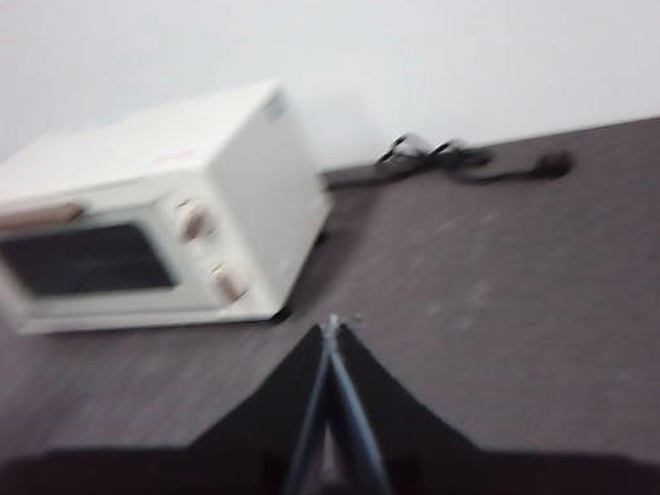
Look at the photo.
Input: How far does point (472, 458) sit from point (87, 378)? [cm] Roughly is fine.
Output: 66 cm
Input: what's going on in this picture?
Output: a white toaster oven sits on a dark surface by a pale wall, with a bundled black cord next to it and a dark gripper poking in from the bottom.
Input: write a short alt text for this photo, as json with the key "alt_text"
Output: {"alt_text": "blurry view of a white toaster oven on a dark surface against a pale wall, with a black power cord behind it and gripper fingers in front"}
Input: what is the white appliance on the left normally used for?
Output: toasting, baking or heating up food
